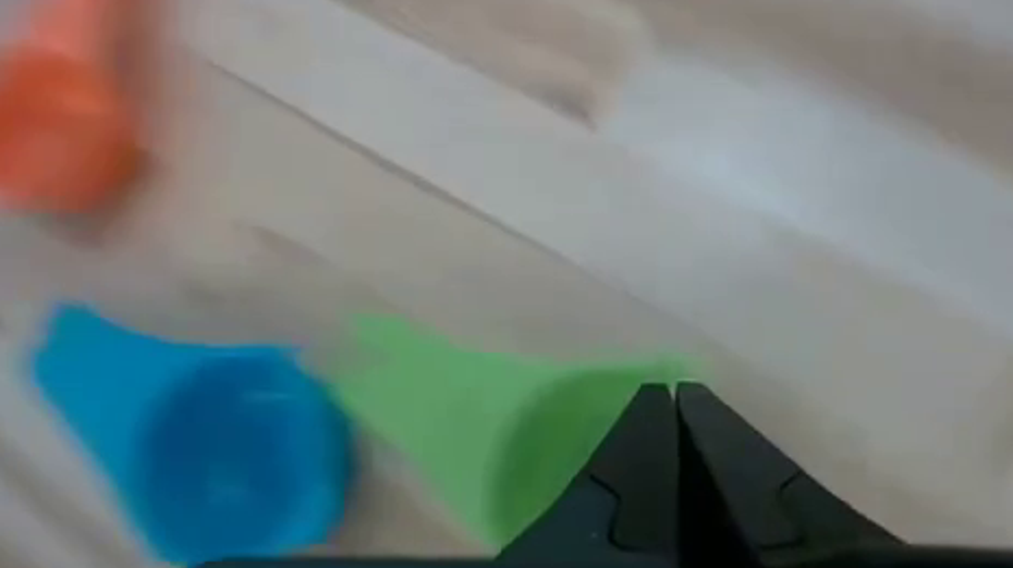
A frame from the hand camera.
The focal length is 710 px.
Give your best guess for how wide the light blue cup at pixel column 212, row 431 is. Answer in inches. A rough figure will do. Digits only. 3
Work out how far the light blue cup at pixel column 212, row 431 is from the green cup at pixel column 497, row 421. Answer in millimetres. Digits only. 86
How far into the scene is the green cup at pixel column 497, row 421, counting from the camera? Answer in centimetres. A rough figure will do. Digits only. 22
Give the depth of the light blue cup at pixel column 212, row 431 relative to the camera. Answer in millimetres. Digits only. 215
